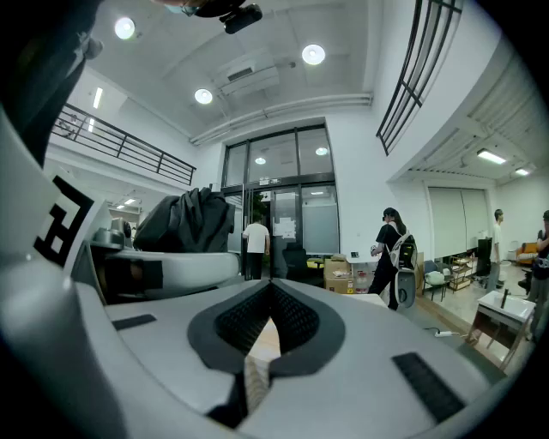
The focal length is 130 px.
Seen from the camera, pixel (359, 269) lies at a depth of 2.14 m.
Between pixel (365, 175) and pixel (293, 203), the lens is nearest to pixel (365, 175).
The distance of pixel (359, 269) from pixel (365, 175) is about 2.06 m.
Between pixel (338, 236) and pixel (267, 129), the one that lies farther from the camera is pixel (267, 129).
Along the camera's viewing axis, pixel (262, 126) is 3.75 m out.
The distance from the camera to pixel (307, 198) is 3.30 m.
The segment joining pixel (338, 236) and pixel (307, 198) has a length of 1.22 m.
